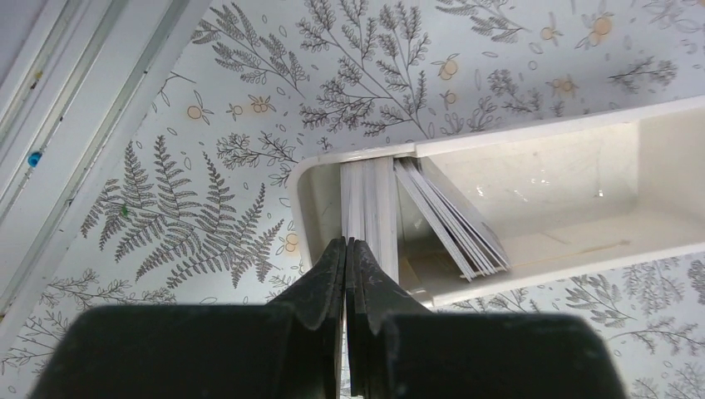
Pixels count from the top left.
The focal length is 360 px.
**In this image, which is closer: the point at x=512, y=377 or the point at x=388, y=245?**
the point at x=512, y=377

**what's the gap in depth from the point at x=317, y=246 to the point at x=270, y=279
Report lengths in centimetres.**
5.5 cm

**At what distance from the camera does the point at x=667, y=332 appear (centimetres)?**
31.5 cm

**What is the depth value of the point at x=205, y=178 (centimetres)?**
23.8 cm

